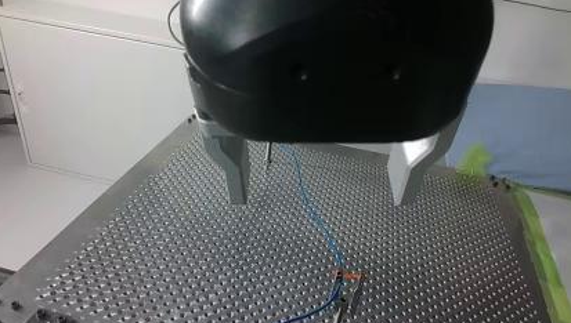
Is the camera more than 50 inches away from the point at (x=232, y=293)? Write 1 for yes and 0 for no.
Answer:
0
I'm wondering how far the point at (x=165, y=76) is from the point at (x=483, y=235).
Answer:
49.6 inches.
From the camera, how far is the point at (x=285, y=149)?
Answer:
40.2 inches.
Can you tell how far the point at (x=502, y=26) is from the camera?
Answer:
48.3 inches.
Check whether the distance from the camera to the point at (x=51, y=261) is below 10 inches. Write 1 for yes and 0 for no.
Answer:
0
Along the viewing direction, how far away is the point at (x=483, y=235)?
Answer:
32.0 inches.
